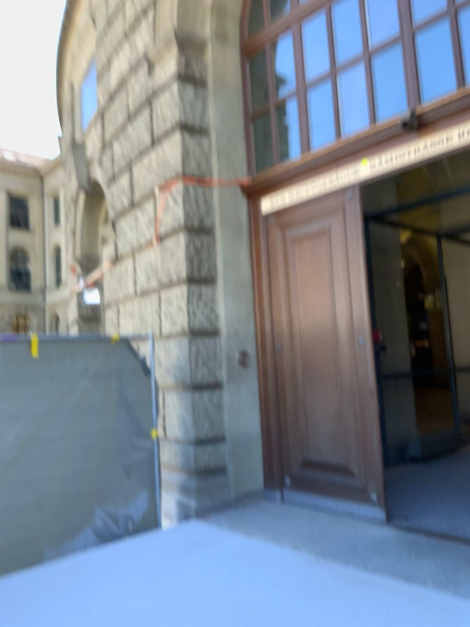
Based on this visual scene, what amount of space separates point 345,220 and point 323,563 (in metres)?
2.72

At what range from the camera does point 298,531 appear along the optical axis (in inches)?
165

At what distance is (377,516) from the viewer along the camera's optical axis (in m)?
4.32

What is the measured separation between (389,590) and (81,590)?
6.23 feet

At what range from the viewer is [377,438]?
174 inches

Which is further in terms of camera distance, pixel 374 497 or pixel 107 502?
pixel 107 502

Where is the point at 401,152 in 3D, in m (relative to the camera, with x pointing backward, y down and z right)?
(-4.17, -1.26, 1.30)

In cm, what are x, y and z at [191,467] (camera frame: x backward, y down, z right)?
(-493, 145, -42)

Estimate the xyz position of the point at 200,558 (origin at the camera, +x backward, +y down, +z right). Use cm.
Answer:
(-375, 174, -25)

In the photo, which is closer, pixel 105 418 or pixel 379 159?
pixel 379 159

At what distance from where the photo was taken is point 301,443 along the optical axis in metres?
4.95

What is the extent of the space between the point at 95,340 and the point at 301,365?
1.88 m

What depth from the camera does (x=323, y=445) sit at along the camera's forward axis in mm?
4758

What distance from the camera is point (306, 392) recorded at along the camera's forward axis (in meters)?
4.91

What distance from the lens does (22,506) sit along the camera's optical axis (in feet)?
14.1

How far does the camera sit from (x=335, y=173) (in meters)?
4.67

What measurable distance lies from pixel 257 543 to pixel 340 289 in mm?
2199

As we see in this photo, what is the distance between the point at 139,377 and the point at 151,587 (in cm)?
199

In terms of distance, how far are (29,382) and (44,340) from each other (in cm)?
35

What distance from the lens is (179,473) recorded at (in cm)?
499
